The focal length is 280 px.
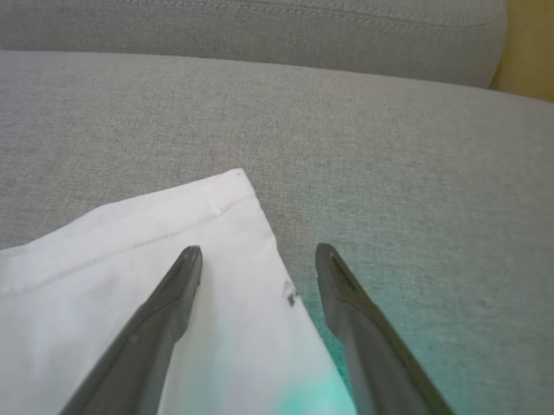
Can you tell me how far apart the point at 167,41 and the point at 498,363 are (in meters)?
0.321

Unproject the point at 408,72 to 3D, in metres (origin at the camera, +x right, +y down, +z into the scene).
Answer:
(0.123, -0.126, 0.284)

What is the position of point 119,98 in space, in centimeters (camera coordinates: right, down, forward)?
(-8.4, -5.8, 14.8)

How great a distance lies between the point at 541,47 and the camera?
0.295 meters

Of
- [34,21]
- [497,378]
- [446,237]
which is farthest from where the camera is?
[34,21]

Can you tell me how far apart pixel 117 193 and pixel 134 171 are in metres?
0.013

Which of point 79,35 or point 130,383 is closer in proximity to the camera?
point 130,383

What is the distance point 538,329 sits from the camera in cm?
11.1

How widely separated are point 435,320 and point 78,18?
1.162ft

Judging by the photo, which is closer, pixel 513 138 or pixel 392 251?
pixel 392 251

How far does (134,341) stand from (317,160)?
0.106 m

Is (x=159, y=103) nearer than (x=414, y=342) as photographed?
No

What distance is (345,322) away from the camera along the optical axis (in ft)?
0.257

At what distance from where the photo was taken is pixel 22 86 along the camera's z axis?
0.488 feet

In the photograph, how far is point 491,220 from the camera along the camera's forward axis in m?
0.131

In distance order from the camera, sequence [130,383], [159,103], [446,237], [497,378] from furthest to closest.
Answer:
[159,103], [446,237], [497,378], [130,383]

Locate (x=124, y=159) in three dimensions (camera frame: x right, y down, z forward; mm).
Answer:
(-70, -22, 127)

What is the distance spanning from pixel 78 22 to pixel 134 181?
9.40 inches

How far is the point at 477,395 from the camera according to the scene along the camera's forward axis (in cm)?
9.8

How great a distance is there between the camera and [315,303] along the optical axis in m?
0.104

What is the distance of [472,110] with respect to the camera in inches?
6.74

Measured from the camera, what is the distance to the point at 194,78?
0.532 ft

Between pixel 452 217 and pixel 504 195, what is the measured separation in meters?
0.032
